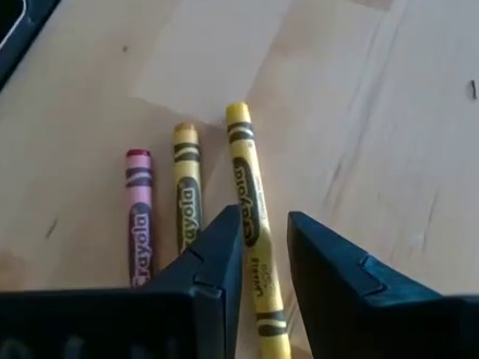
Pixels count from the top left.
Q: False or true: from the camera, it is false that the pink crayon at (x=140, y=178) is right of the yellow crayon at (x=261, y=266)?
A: true
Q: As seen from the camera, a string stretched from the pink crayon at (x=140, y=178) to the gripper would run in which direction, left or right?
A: right
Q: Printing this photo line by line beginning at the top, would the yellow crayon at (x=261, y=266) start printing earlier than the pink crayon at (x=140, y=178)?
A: no
